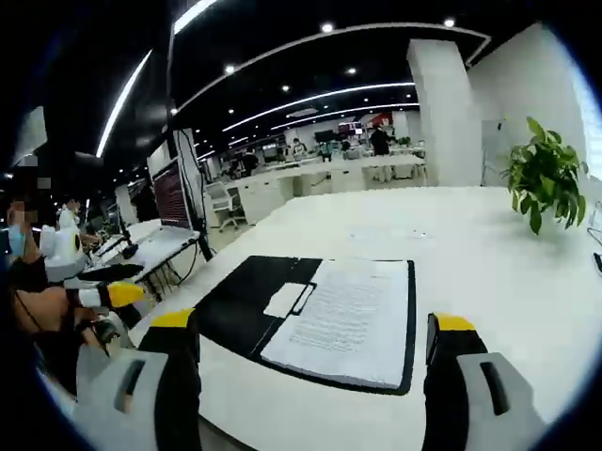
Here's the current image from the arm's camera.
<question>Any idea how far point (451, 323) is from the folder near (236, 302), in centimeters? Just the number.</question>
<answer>38.6</answer>
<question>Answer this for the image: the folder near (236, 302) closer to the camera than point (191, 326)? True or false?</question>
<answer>false</answer>
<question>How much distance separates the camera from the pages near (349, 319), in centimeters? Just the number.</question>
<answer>31.0</answer>
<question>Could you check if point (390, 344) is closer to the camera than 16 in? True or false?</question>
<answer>true</answer>
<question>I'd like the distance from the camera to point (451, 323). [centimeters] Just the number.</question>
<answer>7.7</answer>
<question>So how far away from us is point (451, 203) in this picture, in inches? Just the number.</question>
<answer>34.9</answer>
